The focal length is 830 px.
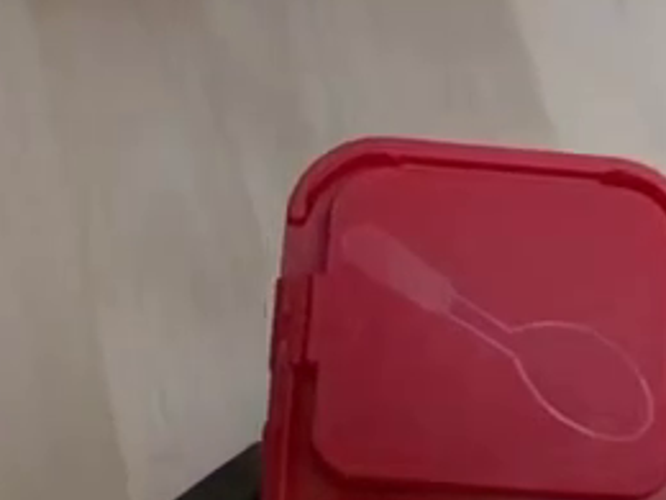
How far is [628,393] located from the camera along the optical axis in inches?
3.29

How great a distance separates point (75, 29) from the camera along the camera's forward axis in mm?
245

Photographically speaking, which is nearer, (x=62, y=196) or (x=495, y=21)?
(x=62, y=196)

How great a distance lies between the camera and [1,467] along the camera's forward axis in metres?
0.203

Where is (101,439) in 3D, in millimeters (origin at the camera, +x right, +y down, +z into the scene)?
(-58, 48, 208)

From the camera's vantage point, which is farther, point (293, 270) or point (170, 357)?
point (170, 357)

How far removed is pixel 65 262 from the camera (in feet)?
0.728

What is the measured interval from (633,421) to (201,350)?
15.1 centimetres

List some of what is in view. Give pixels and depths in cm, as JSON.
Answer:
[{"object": "red tin", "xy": [485, 483], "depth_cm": 8.1}]

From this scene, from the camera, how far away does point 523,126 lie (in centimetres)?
25.0

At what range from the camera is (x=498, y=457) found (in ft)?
0.268

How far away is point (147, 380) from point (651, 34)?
0.189m

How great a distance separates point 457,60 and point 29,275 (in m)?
0.137

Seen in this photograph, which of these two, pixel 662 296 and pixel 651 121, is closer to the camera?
pixel 662 296

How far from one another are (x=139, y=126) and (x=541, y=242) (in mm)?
169

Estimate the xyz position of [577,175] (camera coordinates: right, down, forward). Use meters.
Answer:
(0.027, -0.008, 0.092)

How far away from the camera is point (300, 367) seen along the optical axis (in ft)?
0.284

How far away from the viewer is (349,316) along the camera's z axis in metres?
0.087
